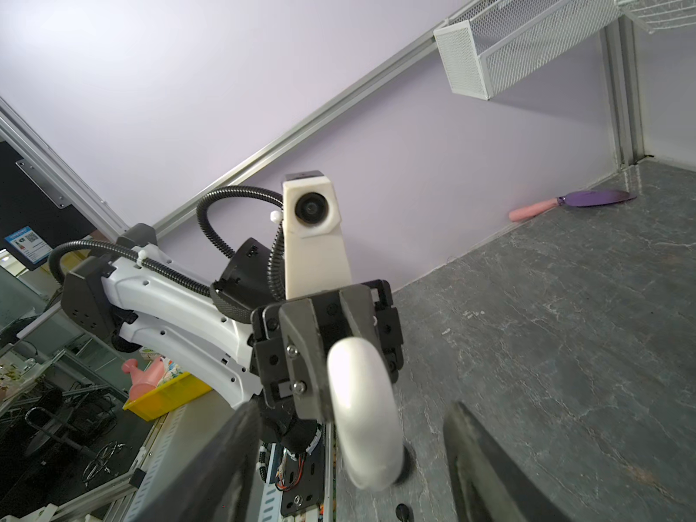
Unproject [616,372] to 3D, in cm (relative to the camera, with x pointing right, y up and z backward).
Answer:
(31.5, -12.2, -34.5)

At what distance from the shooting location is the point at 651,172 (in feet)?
1.723

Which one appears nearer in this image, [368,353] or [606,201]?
[368,353]

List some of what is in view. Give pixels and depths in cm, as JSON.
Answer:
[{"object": "case", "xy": [365, 407], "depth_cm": 10.3}]

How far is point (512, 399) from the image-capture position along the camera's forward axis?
385 millimetres

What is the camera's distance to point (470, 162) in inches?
23.97

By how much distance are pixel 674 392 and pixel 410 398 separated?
0.299 m

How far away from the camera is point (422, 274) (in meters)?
0.716

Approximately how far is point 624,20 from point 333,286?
68.3 centimetres

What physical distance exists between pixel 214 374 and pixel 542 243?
588mm

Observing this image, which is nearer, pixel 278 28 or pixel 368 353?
pixel 368 353

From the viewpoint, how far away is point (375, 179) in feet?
2.028

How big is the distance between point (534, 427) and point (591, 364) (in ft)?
0.341

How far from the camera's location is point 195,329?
336 millimetres

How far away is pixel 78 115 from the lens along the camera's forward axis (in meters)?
0.556

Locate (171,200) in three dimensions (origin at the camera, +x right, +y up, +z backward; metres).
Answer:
(-0.381, 0.123, -0.631)

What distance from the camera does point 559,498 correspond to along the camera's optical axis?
29.8 cm

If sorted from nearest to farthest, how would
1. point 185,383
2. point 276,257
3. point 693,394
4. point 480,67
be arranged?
point 276,257 → point 693,394 → point 480,67 → point 185,383
